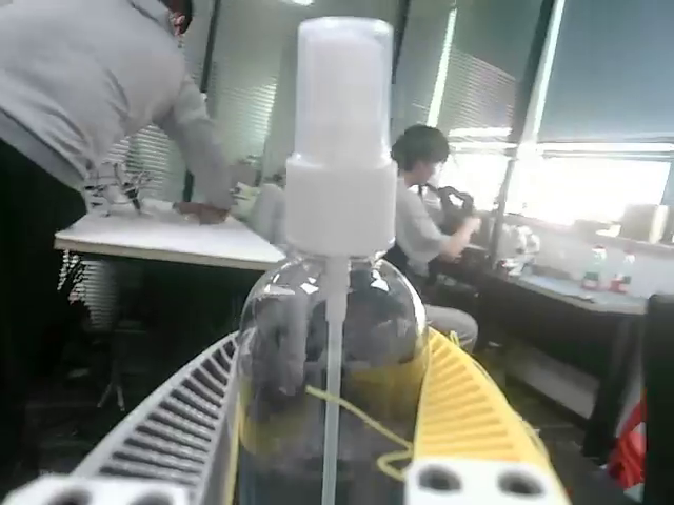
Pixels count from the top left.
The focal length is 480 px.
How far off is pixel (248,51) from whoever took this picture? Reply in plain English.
The depth of pixel (248,51) is 2.56 m.

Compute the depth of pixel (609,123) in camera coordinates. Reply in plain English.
Pixel (609,123) sits 2.24 m from the camera.

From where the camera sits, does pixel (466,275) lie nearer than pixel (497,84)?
Yes

